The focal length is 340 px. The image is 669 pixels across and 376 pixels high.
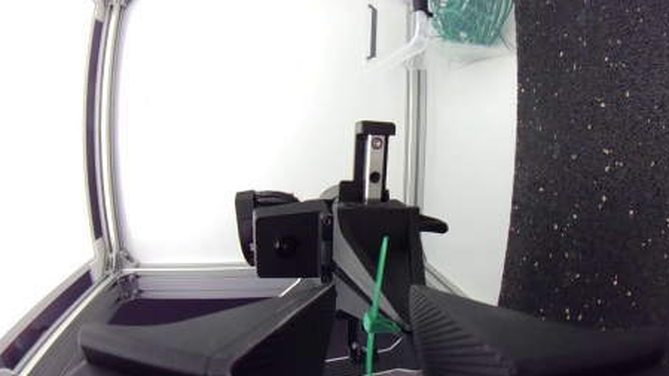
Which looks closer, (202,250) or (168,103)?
(168,103)

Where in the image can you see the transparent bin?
[422, 26]

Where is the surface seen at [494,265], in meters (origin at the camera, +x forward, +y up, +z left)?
(0.498, -0.126, -0.259)

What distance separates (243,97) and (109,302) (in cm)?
57.0

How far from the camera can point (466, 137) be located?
22.97 inches

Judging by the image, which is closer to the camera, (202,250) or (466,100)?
(466,100)

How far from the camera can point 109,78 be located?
0.638m

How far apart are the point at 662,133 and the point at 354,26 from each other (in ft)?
2.255

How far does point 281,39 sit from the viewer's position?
72.1 cm

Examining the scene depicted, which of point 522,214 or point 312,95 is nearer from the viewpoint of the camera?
point 522,214

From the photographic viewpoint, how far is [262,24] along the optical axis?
0.708 meters

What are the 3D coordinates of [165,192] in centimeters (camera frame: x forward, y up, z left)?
(73.1, -0.7, 40.1)

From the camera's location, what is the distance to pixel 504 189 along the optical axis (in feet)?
1.547

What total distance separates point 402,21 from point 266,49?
33.3 cm

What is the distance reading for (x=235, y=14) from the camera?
2.274 feet

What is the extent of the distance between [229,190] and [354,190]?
0.610 meters

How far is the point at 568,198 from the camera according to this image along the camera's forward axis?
1.068 feet

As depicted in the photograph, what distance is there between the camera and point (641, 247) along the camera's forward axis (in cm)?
21.8

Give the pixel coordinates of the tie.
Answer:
(379, 287)
